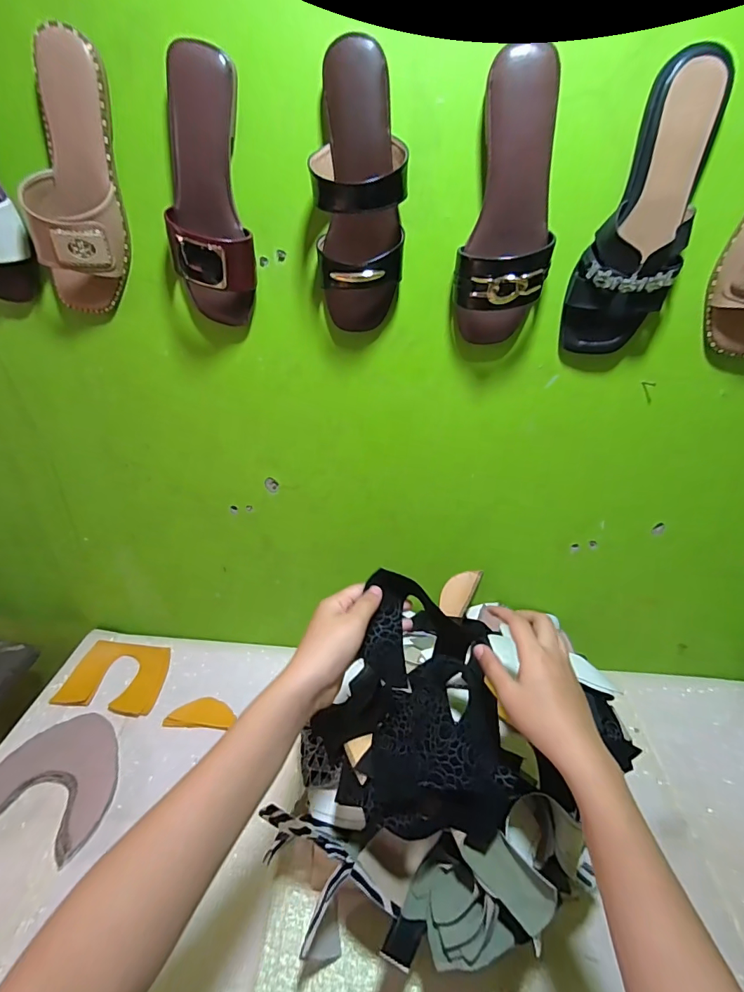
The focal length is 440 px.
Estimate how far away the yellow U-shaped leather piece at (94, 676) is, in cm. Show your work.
Edges: (50, 703), (169, 648)
Physical size: about 22.1 cm
Size in the image = sqrt((169 - 50)^2 + (703 - 648)^2) = 131 px
Distance from the camera = focal length * physical size / size in the image = 440 * 22.1 / 131 = 74.2 cm
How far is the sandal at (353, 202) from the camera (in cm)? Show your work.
Edges: (357, 33), (357, 334)
Physical size: about 29.9 cm
Size in the image = 334 - 33 = 301 px
Distance from the camera = focal length * physical size / size in the image = 440 * 29.9 / 301 = 43.7 cm
